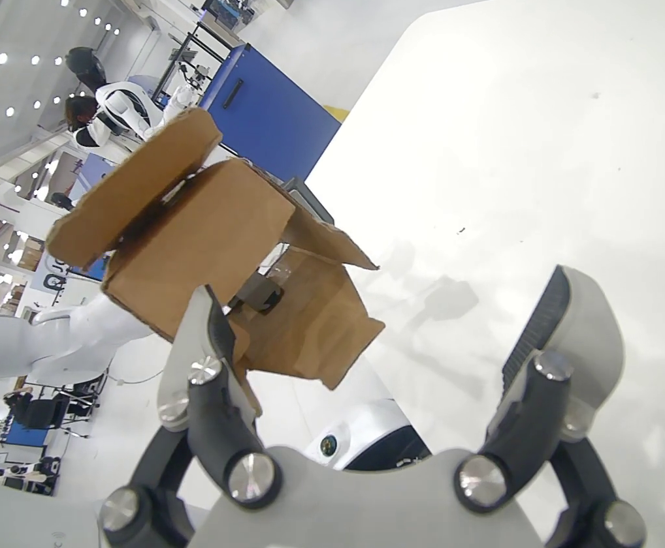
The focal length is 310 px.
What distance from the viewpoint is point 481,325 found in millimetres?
316

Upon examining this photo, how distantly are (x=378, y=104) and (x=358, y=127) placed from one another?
0.202 ft

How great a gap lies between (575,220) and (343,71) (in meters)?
2.955

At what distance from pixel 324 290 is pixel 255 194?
0.230 feet

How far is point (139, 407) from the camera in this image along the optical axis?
3.255 meters

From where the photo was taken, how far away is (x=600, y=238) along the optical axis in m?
0.261

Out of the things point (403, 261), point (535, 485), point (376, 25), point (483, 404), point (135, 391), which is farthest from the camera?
point (135, 391)

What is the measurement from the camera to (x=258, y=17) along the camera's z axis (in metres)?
5.575

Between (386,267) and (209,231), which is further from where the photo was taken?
(386,267)

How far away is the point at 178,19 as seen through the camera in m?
5.258

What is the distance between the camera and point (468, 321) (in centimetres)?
32.8

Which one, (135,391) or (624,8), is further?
(135,391)

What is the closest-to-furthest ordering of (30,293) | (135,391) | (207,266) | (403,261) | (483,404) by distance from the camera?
1. (207,266)
2. (483,404)
3. (403,261)
4. (135,391)
5. (30,293)

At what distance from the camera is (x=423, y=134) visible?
50.0 cm

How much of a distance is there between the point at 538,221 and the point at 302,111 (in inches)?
54.56

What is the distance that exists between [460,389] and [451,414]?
0.026 m

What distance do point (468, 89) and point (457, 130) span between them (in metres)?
0.081

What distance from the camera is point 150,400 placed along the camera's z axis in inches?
122.63

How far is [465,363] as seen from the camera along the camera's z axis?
0.313 meters

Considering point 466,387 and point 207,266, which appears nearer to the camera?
point 207,266

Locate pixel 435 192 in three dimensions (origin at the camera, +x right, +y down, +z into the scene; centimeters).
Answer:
(15.0, -11.5, 43.4)

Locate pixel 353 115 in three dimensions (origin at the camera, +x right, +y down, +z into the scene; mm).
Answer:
(53, -363, 710)

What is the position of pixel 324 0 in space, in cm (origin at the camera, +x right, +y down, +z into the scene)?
(-9.6, -372.2, 411.0)
